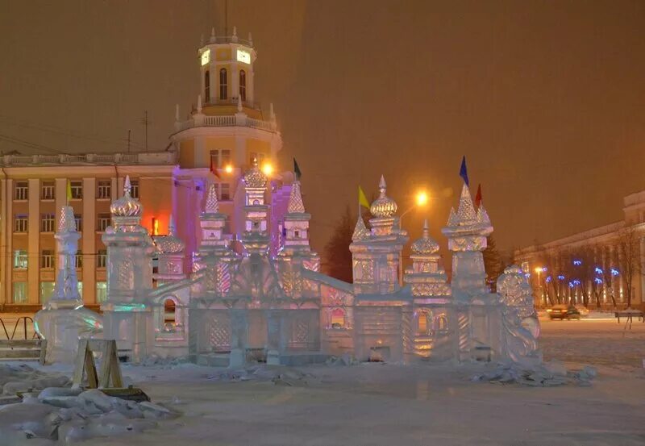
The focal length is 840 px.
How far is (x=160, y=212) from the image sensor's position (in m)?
60.9

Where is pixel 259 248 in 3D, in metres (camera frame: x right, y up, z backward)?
(-1.57, -0.62, -20.72)

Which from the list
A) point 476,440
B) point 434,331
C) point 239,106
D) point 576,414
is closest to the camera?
point 476,440

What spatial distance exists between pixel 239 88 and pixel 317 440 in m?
54.1

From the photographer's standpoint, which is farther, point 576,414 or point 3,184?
point 3,184

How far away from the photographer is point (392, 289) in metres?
23.2

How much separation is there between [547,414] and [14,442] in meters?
7.18

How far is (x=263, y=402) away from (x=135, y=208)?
922 cm

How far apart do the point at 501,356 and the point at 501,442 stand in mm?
9644

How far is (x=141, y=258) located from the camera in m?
21.3

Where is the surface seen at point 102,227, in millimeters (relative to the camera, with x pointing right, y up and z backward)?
(-16293, -299, -62125)

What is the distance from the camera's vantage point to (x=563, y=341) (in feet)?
98.2

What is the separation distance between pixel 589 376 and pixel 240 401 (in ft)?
23.4

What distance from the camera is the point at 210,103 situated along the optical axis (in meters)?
61.9

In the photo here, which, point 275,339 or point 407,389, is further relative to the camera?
point 275,339

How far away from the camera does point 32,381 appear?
46.1 feet

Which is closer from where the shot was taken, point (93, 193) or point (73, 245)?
point (73, 245)

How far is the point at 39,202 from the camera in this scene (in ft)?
204

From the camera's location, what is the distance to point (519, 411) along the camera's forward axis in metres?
12.3

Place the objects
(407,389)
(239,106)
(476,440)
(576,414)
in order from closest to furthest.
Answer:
(476,440) → (576,414) → (407,389) → (239,106)

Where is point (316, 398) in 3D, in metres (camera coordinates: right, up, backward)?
(-0.10, -2.92, -13.93)

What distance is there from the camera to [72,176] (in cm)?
6206

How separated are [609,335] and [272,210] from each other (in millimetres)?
31180
